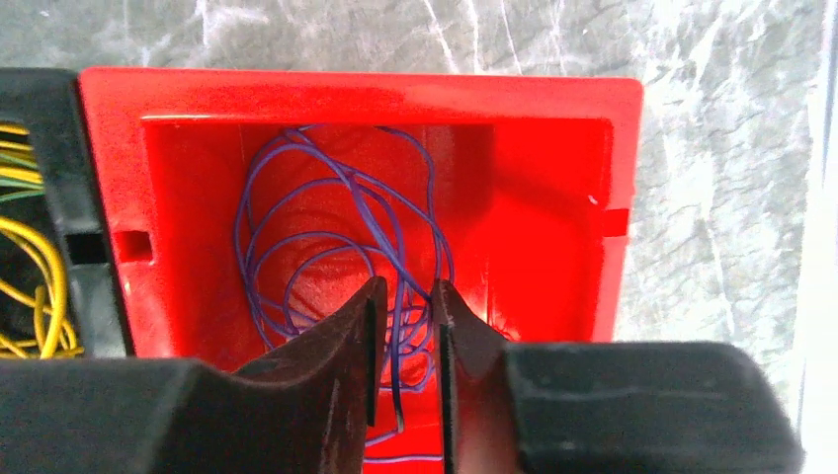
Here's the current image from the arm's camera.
From the hand's current position, the red plastic bin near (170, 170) is to the left.
